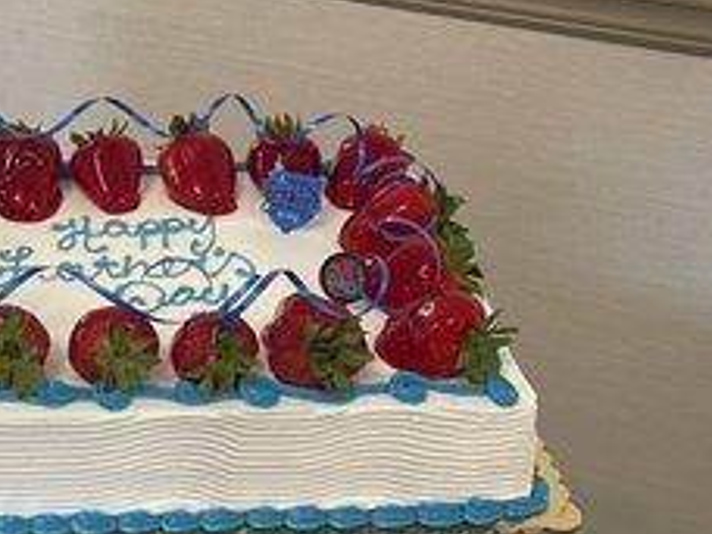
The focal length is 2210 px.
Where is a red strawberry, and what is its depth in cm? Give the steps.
Pixel: (445, 338)
Edge pixels: (379, 338), (510, 338)
Span in pixels = 510 - 379 = 131 px
Real span ≈ 5.8 cm
Distance = focal length · real span / span in pixels = 2210 · 5.8 / 131 = 97.8 cm
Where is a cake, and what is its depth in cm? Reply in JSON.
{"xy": [157, 338], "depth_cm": 98.1}
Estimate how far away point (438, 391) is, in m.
0.968
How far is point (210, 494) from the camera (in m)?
0.972
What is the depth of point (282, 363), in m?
0.967
